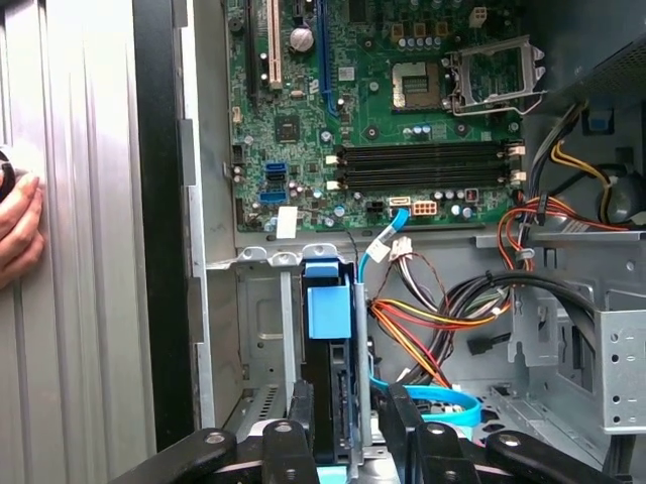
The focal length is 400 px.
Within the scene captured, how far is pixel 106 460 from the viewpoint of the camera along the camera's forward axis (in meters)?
0.369

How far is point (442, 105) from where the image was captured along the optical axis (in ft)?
1.091

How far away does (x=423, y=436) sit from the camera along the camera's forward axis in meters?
0.104

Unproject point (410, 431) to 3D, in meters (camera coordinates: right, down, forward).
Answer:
(0.025, 0.053, 0.114)

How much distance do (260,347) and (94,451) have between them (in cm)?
18.8

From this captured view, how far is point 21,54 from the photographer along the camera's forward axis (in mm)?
365

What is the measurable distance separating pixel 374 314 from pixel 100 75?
1.073ft

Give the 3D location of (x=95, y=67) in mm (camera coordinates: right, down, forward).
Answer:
(-209, -166, 362)

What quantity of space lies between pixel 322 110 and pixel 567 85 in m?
0.183

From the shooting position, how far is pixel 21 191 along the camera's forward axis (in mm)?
342

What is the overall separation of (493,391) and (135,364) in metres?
0.320

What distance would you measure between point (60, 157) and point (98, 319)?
15.3 centimetres

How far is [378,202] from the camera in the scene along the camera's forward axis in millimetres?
325

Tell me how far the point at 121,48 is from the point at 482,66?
32.0 cm

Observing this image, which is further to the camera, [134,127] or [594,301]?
[134,127]

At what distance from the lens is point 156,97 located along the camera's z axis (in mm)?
184

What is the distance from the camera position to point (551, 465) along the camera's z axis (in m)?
0.090

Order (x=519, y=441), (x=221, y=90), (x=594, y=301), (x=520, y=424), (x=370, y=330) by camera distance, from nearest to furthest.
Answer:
1. (x=519, y=441)
2. (x=594, y=301)
3. (x=520, y=424)
4. (x=221, y=90)
5. (x=370, y=330)

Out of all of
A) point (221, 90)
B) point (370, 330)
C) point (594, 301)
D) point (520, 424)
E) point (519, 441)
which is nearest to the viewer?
point (519, 441)

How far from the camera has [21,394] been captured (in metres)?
0.369

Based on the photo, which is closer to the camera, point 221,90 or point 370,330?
point 221,90

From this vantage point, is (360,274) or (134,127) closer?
(360,274)

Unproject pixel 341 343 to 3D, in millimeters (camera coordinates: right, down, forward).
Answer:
(10, 50, 207)
